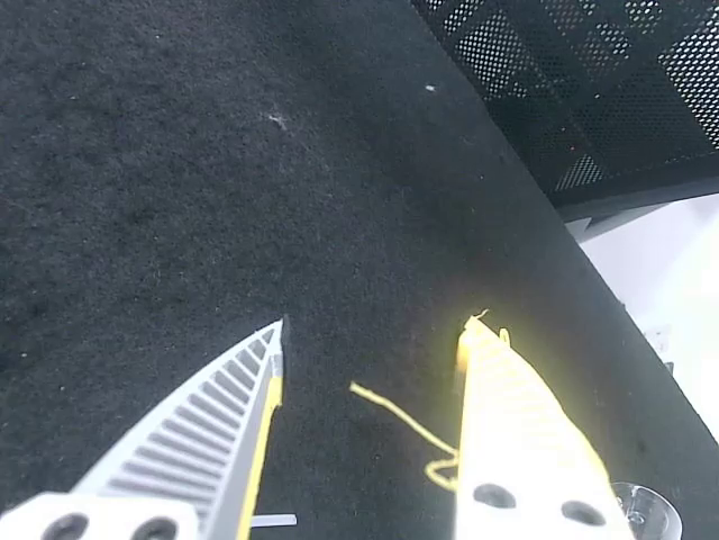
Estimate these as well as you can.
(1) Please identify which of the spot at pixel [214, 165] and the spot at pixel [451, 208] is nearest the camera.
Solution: the spot at pixel [214, 165]
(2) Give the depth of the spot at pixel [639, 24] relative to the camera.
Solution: approximately 360 mm
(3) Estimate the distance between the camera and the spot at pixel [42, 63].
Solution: approximately 197 mm
